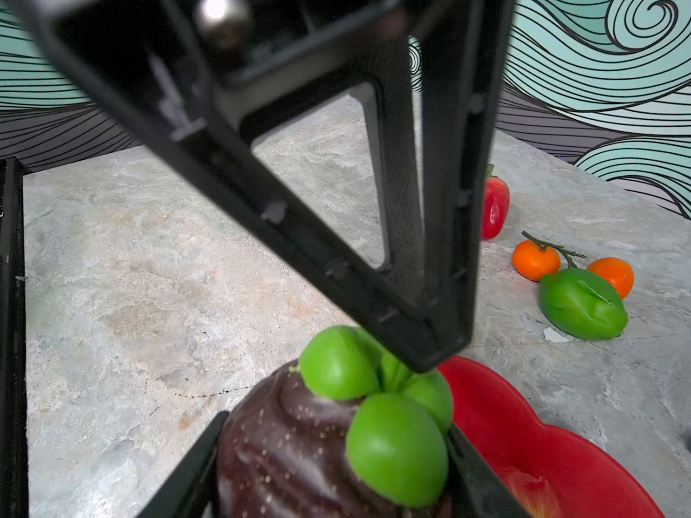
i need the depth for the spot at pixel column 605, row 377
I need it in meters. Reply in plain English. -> Somewhere near 0.280 metres.
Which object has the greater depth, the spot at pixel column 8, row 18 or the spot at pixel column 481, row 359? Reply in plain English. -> The spot at pixel column 8, row 18 sits farther back.
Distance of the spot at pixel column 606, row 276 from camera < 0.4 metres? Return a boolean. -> True
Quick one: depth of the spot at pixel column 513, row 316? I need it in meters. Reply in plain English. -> The spot at pixel column 513, row 316 sits about 0.317 metres away.
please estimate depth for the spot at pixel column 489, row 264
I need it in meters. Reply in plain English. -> It's about 0.362 metres away.
